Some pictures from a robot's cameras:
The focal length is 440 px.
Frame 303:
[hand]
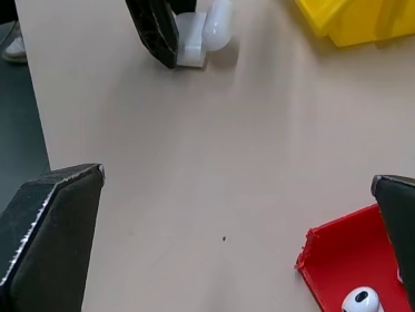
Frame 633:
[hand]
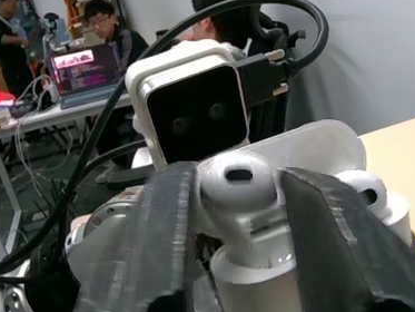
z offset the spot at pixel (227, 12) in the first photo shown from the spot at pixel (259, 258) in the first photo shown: 96 mm
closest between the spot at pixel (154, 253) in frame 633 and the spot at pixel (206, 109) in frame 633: The spot at pixel (154, 253) in frame 633
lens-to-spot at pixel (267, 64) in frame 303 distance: 320 mm
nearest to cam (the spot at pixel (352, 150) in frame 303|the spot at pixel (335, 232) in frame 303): The spot at pixel (335, 232) in frame 303
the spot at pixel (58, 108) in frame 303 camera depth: 298 mm
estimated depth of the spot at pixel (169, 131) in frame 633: 179 mm
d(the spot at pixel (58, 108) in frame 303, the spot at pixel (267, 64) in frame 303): 151 mm
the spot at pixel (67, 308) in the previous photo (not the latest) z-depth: 73 mm
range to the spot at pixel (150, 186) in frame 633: 81 mm
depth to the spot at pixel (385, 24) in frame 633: 1003 mm
